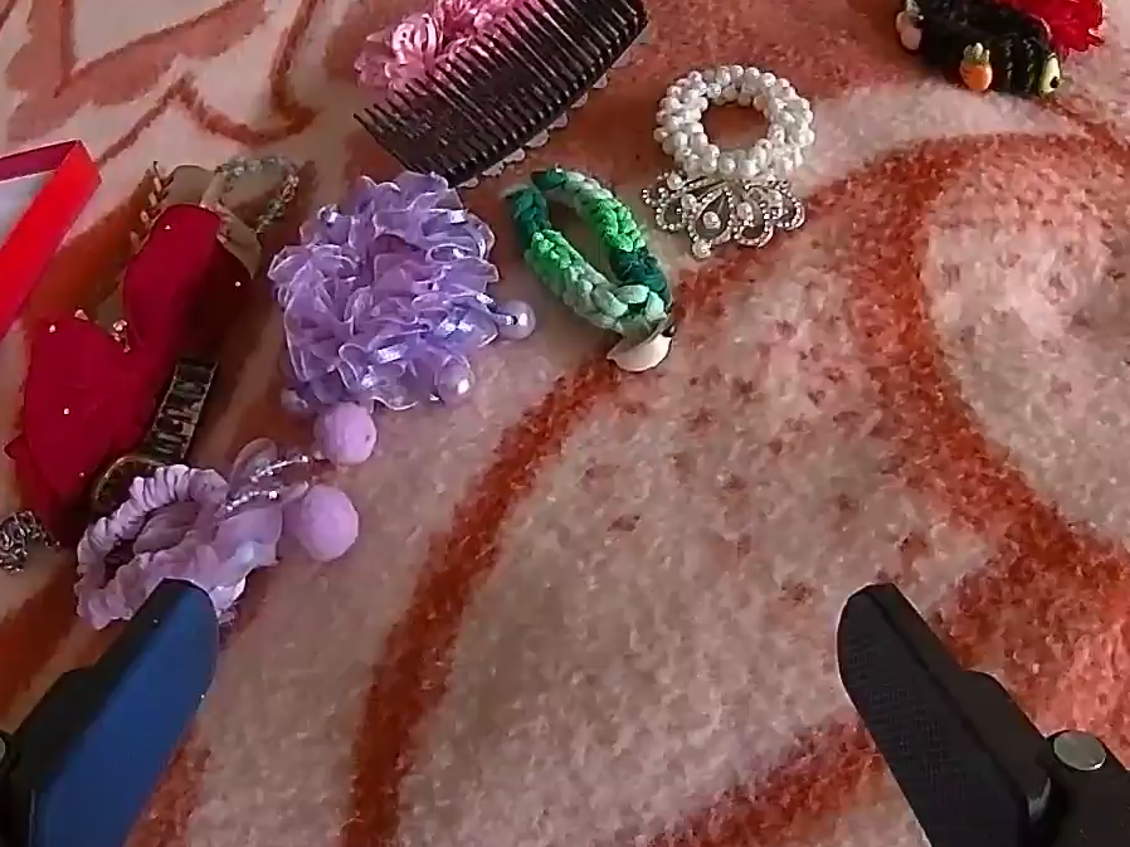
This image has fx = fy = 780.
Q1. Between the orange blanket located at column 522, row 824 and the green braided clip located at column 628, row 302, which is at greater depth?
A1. the green braided clip

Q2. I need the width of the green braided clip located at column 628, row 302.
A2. 3.4 cm

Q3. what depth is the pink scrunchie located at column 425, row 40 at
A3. 31.4 cm

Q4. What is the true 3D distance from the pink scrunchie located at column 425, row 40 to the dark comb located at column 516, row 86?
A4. 5.8 cm

